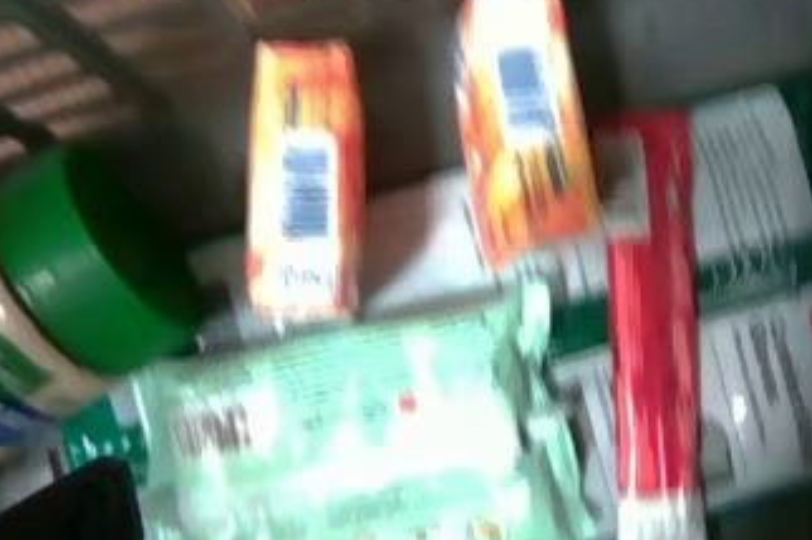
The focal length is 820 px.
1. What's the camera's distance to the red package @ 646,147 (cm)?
Estimated at 27.0 cm.
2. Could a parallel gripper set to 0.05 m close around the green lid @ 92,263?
No.
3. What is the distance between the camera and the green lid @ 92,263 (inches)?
Somewhere near 8.0 in.
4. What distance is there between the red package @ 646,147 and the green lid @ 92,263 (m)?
About 0.169 m.
